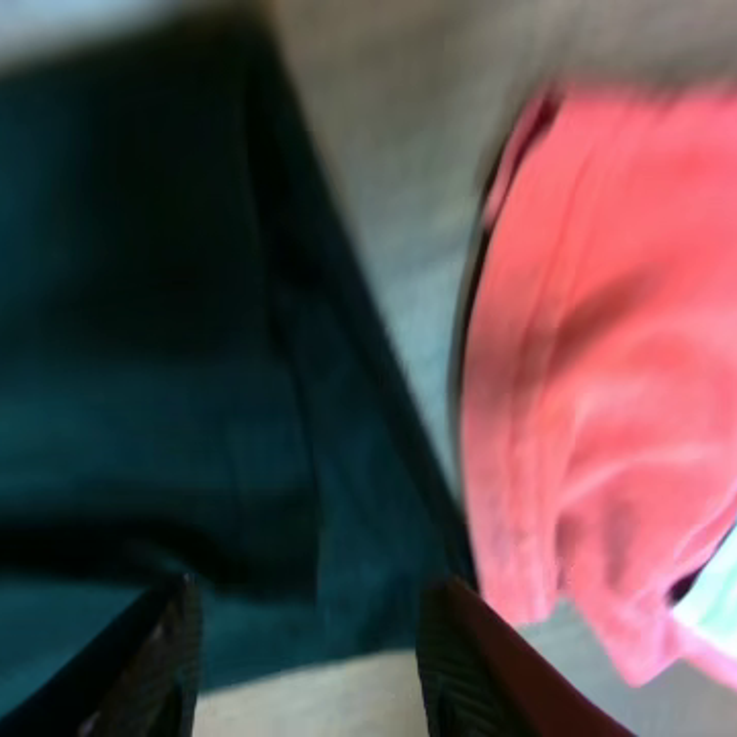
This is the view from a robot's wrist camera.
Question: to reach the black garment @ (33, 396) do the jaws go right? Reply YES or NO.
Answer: NO

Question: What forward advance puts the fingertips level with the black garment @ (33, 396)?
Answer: 0.066 m

